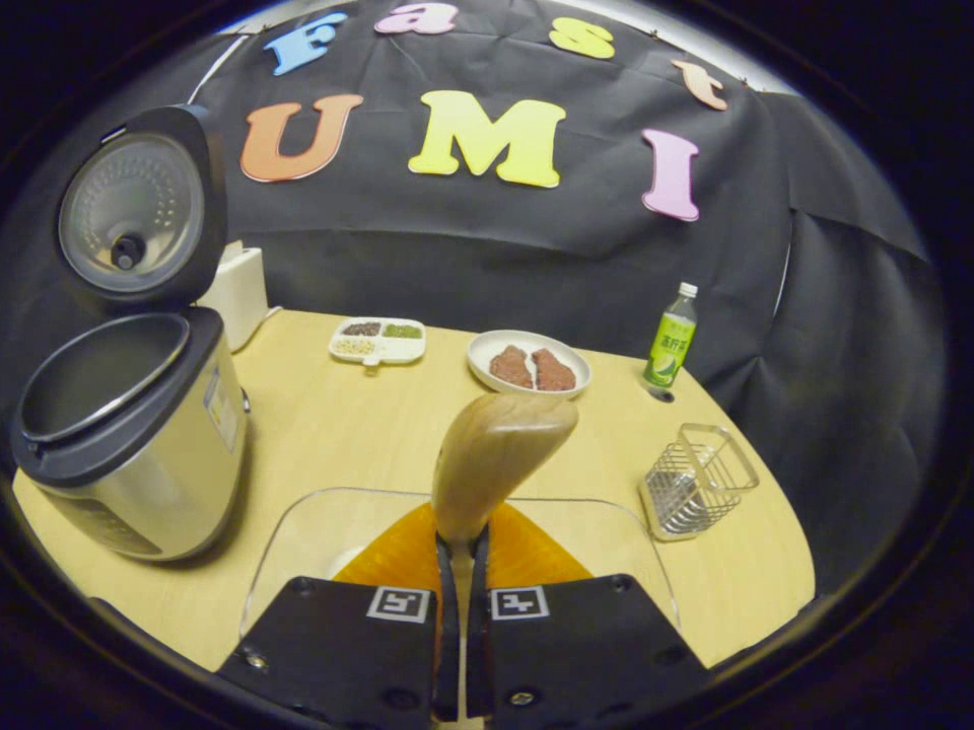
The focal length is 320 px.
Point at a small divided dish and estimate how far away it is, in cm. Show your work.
Position in the image: (371, 341)
Endpoints: (330, 342), (425, 342)
Size in the image = 425 - 330 = 95 px
Physical size: about 16.6 cm
Depth = focal length * physical size / size in the image = 320 * 16.6 / 95 = 55.9 cm
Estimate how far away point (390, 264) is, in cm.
70.3
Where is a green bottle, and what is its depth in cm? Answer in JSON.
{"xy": [674, 336], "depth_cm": 44.4}
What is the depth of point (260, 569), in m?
0.182
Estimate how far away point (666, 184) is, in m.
0.547
